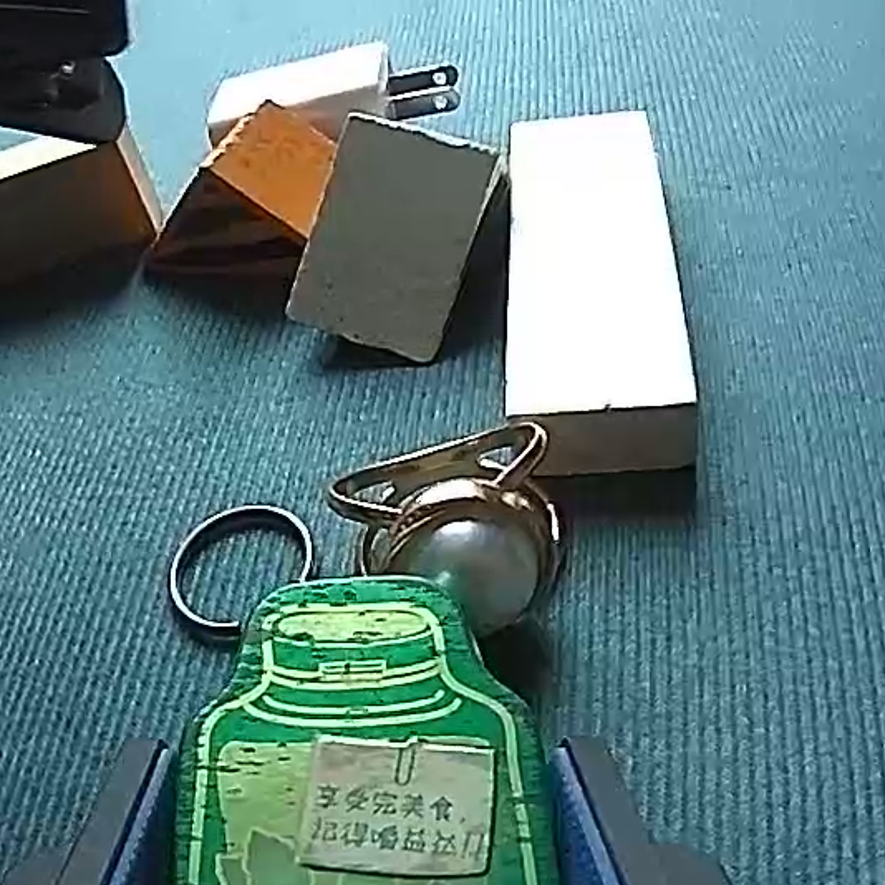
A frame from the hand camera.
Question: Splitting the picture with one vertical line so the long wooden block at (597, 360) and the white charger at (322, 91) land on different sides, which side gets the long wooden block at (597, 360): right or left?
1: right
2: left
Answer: 1

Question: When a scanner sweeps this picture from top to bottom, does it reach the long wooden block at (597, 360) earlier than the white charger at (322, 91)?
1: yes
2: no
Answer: 2

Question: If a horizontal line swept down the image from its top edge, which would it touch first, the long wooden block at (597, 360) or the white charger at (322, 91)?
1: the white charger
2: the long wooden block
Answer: 1

